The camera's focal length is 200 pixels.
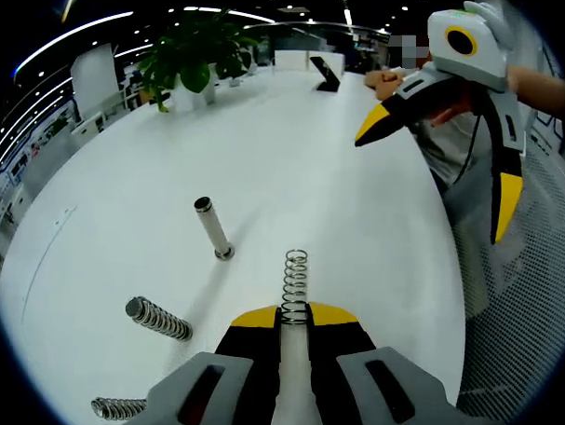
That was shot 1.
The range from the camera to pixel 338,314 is 8.7 cm.
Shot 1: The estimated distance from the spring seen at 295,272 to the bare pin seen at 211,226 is 7.2 cm.
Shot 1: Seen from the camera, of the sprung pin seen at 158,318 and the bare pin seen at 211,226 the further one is the bare pin.
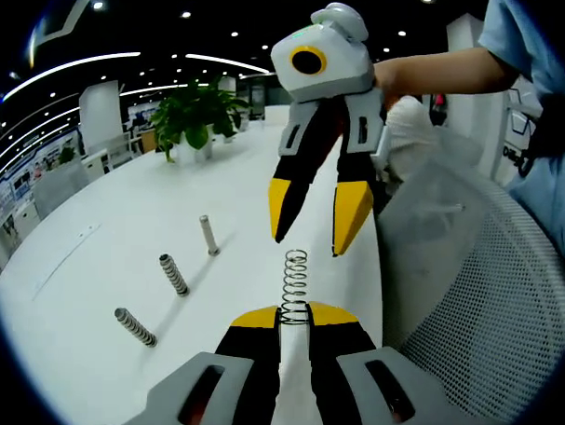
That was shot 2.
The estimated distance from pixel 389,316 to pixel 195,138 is 65.0 cm.
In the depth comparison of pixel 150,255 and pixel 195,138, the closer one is pixel 150,255.
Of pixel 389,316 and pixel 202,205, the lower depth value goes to pixel 389,316.
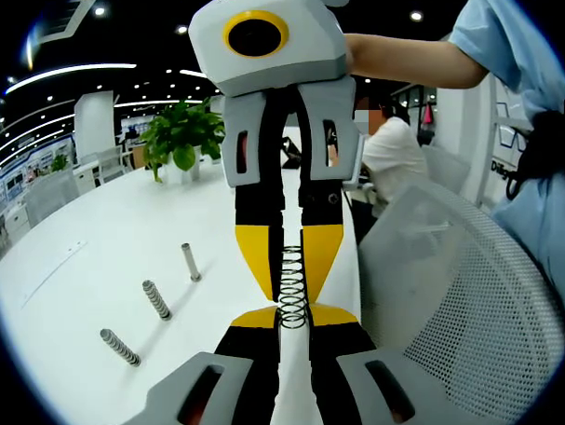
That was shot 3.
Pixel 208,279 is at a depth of 25.9 cm.
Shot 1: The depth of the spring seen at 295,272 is 14.9 cm.
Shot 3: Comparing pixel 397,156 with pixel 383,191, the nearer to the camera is pixel 397,156.
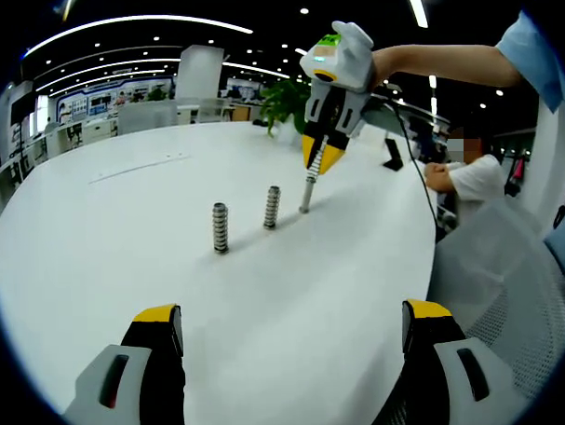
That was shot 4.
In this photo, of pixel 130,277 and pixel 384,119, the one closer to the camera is pixel 130,277.
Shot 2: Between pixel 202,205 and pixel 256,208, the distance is 11.8 cm.
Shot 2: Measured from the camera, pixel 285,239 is 29.3 cm away.
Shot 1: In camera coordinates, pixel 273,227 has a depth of 18.1 cm.
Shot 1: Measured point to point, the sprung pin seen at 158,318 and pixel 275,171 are 20.0 cm apart.
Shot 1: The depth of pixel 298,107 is 42.8 cm.
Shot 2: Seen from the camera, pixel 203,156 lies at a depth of 66.4 cm.
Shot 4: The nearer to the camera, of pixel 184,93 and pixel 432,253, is pixel 432,253.
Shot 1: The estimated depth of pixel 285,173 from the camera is 23.7 cm.
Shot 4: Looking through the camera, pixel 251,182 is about 38.6 cm away.
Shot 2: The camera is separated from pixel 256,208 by 36.9 cm.
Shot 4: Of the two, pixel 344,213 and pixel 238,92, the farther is pixel 238,92.
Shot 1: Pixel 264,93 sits 54.9 cm from the camera.
